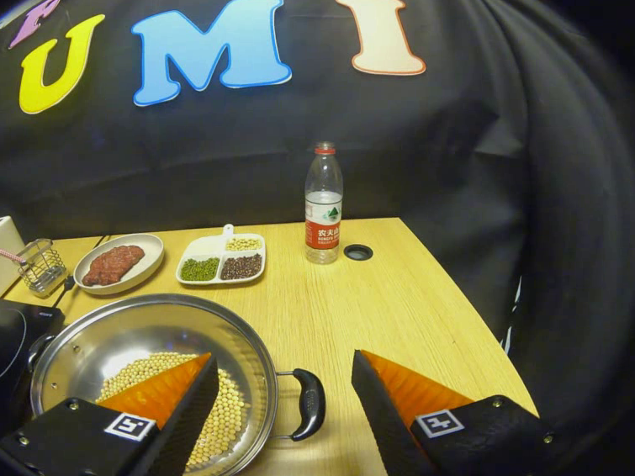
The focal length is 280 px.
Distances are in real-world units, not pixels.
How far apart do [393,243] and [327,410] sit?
1.257ft

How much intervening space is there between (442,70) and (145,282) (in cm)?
78.9

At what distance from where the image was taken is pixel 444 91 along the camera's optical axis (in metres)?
0.472

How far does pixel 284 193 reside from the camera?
0.578 meters

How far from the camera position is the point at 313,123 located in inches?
19.90

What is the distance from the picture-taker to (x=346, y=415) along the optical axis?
214 millimetres

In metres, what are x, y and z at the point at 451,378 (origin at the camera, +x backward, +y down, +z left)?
(-0.244, 0.177, -0.160)

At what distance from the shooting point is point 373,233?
566mm

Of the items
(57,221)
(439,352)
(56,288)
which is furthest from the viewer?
(57,221)

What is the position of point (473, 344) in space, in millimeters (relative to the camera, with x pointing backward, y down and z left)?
(-286, 152, -210)

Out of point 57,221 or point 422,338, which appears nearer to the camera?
point 422,338

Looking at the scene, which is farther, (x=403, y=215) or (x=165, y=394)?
(x=403, y=215)

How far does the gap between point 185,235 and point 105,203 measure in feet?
0.821

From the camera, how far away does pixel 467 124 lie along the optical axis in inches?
19.83

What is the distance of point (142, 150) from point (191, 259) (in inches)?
12.34

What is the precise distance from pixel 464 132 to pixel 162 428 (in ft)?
2.290

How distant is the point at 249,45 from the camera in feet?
1.306

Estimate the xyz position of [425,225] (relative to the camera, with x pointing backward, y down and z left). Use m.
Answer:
(-0.640, -0.036, -0.273)

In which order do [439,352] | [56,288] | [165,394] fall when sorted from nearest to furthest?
[165,394]
[439,352]
[56,288]

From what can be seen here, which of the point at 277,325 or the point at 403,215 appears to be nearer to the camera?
the point at 277,325

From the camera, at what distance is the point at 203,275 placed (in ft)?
1.368

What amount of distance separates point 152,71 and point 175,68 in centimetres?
5.5

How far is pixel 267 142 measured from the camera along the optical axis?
1.699ft
